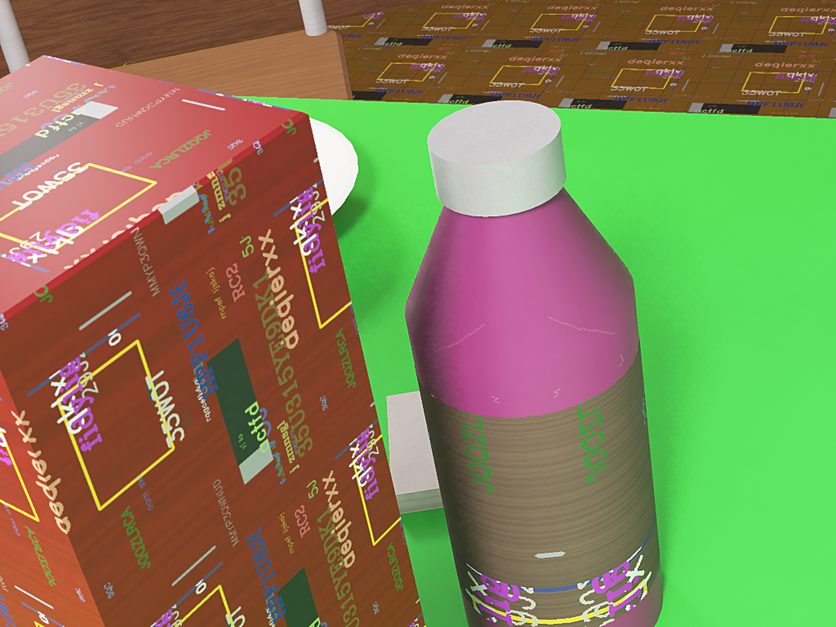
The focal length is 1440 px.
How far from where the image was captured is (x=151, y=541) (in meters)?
0.23

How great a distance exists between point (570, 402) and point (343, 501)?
0.08 meters

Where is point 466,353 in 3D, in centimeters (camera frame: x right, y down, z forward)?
(1.1, 0.9, 32.7)

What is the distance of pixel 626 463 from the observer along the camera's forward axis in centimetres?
35.1

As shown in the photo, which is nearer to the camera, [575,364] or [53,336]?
[53,336]

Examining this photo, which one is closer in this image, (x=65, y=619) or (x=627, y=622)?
(x=65, y=619)

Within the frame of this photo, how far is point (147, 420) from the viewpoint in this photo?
22.8 cm

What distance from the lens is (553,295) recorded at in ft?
1.06

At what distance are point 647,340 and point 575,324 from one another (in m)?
0.18

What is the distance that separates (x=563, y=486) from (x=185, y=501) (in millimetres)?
128

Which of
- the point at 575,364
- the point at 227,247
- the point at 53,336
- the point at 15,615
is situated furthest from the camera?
the point at 575,364

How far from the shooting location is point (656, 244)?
543 mm

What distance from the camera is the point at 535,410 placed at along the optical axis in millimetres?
330

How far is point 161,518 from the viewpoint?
0.24m

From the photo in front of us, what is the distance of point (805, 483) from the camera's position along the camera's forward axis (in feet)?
1.39

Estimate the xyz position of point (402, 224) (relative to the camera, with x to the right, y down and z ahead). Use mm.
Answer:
(-6, -36, 586)

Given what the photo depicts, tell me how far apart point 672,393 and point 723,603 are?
3.69 inches
